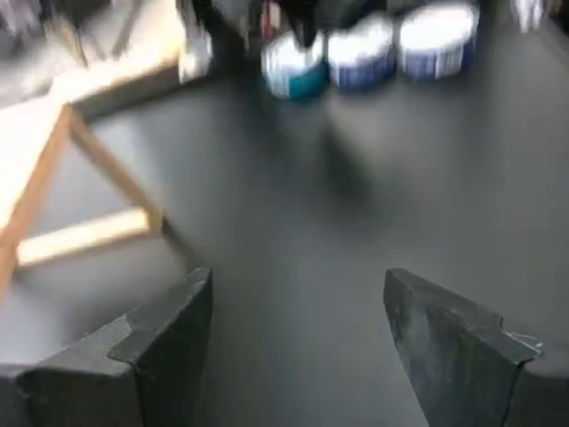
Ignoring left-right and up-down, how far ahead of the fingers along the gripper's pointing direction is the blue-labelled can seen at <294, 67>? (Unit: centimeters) 42.6 cm.
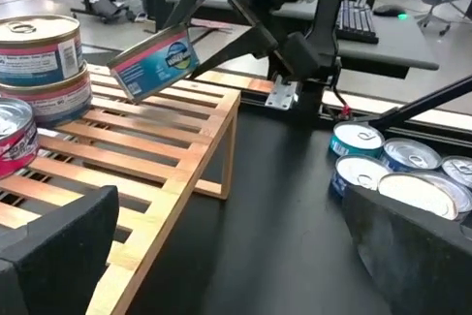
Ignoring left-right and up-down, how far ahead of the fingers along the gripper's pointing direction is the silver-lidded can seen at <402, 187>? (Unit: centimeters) 25.1 cm.
